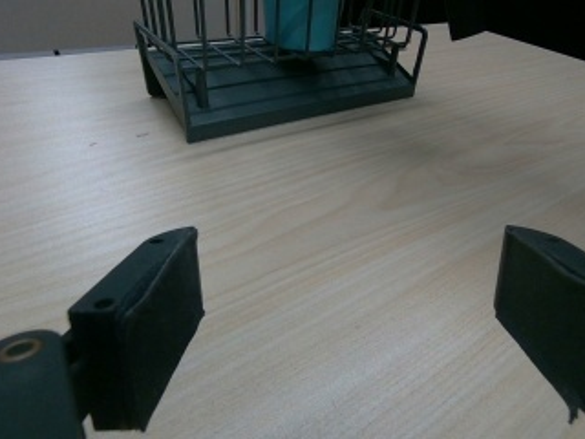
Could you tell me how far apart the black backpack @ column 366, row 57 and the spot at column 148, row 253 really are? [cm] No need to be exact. No black backpack visible.
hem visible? No.
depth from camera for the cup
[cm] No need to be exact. 33 cm.
